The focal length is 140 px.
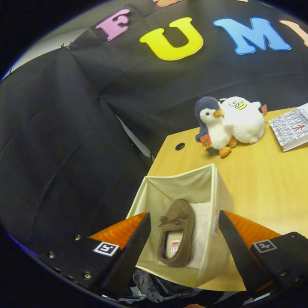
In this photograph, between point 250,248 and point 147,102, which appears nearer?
point 250,248

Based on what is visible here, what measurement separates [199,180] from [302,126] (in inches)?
15.97

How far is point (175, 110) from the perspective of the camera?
83.8cm

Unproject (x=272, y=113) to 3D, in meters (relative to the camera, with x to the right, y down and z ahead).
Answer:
(0.521, -0.227, 0.445)

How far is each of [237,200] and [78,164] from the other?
852 millimetres

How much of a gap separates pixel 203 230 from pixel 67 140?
868 millimetres

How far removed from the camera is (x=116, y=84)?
0.847m

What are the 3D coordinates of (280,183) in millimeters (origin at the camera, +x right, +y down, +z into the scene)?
(336, 90, 256)

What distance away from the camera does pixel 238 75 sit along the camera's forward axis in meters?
0.519

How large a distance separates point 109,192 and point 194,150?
2.169 feet

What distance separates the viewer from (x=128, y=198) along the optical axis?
3.285 feet

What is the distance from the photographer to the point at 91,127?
87.9cm

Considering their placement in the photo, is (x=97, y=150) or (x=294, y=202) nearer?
(x=294, y=202)

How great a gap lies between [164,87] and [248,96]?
0.487 meters

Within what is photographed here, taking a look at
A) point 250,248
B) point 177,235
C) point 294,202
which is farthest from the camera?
point 177,235

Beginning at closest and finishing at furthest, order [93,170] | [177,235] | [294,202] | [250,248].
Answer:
1. [250,248]
2. [294,202]
3. [177,235]
4. [93,170]

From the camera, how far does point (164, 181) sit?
13.02 inches

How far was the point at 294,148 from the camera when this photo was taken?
0.280 m

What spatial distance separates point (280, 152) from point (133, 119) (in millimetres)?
930

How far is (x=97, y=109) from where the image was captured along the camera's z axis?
3.013 ft

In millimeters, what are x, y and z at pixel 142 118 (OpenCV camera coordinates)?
(-88, -290, 975)

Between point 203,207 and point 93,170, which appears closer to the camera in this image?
point 203,207

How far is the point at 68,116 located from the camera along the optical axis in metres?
0.754
